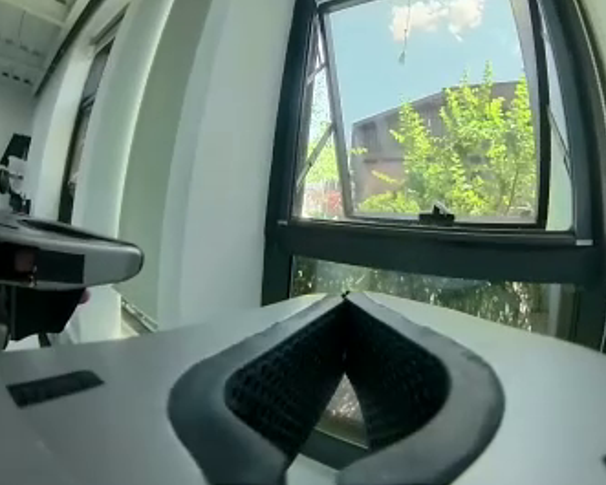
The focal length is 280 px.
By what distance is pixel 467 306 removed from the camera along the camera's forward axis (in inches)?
25.30

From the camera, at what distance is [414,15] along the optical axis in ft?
2.014

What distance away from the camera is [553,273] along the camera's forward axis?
415 millimetres

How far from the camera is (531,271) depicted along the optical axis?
438 millimetres

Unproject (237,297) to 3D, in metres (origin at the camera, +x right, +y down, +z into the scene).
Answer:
(-0.157, 0.134, 0.693)

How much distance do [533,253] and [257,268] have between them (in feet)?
2.051

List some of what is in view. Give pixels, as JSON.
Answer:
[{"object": "window", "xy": [443, 224]}]

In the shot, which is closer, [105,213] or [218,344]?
[218,344]

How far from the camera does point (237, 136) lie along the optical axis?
0.608m

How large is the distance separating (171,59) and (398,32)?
0.962 metres

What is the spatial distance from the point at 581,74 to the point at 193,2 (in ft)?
4.823

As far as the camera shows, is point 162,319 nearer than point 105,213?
Yes

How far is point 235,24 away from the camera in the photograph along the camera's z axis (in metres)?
0.518

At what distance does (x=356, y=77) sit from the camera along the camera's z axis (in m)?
0.771

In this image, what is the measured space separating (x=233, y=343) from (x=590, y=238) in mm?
600

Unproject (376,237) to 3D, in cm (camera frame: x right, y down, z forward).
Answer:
(16.0, -0.8, 60.8)

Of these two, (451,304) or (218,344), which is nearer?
(218,344)

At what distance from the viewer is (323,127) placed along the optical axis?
85.2 centimetres
